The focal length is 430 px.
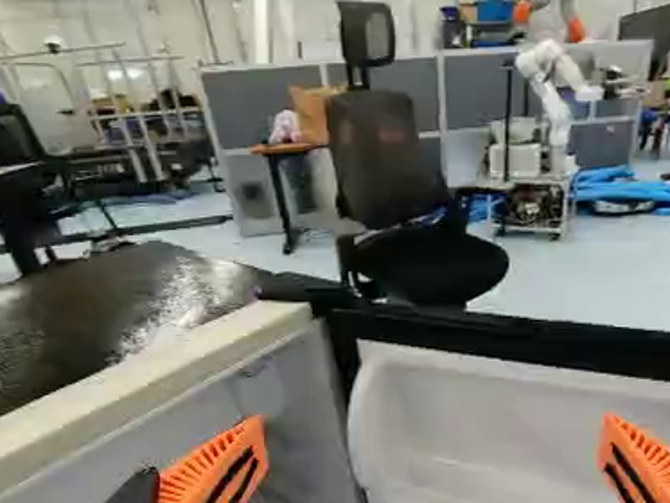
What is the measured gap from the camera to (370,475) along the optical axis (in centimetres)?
35.9

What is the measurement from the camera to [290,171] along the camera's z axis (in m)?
3.786

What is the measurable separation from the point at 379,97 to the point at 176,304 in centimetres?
144.4

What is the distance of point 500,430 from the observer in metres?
0.328

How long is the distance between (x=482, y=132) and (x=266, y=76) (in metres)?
1.713

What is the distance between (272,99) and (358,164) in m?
2.368

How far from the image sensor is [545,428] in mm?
305

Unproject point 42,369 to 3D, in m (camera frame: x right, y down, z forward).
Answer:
(-0.222, 0.094, 0.373)

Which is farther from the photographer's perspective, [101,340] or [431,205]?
[431,205]

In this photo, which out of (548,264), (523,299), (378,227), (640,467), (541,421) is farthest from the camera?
(548,264)

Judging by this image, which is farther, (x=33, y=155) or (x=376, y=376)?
(x=33, y=155)

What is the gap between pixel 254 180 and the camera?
3.867 meters

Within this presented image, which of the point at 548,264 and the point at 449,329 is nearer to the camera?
the point at 449,329

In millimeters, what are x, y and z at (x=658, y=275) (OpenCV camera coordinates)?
(1752, 99, 2052)

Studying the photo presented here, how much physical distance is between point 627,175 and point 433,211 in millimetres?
2857

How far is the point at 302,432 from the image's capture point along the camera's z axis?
0.396 metres

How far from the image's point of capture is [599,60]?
3.198m

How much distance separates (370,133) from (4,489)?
5.058 ft

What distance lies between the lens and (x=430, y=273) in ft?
4.603

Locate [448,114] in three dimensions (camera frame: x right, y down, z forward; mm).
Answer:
(917, -1095, 3580)

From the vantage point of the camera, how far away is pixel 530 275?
7.569 ft

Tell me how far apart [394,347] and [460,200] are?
1.475 m

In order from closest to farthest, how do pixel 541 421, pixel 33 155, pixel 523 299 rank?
pixel 541 421 → pixel 523 299 → pixel 33 155
